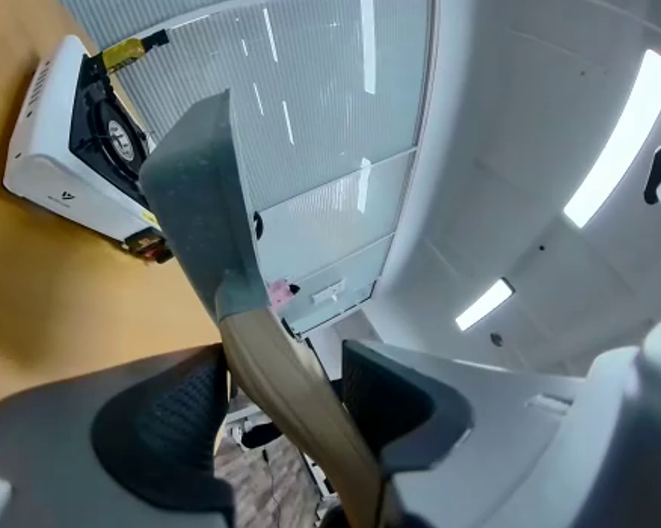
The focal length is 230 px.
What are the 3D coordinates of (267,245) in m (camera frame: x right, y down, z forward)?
(-0.465, -0.137, 1.644)

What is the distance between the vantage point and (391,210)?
7.189 feet

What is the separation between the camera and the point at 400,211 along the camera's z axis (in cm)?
228.6

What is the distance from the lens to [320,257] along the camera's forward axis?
7.044ft

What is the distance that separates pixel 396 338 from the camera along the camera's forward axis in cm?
411.1

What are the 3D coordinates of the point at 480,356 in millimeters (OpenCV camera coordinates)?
(2360, 1471, 3264)

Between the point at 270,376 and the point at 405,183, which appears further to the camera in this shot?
the point at 405,183

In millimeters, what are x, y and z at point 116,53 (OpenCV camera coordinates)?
(-418, -423, 217)

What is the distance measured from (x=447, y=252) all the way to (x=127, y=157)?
3.528 metres

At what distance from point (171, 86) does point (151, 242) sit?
0.825 m

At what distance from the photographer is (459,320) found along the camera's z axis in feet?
9.550

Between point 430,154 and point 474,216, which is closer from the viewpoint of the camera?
point 430,154

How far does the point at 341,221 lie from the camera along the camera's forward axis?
6.201 feet

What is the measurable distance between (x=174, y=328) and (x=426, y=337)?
4502 mm

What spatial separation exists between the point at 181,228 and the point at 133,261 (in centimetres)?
34.8

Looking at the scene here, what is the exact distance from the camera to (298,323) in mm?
3255

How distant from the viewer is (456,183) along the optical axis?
8.262 feet

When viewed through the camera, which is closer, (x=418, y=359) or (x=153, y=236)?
(x=418, y=359)

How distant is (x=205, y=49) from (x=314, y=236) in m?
1.456

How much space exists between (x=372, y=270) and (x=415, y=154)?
1667 millimetres

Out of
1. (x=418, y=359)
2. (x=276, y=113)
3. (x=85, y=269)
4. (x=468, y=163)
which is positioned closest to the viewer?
(x=418, y=359)

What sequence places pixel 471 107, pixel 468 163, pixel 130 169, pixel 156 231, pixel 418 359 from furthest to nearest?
1. pixel 468 163
2. pixel 471 107
3. pixel 156 231
4. pixel 130 169
5. pixel 418 359

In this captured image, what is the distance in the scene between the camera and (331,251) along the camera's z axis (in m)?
2.166
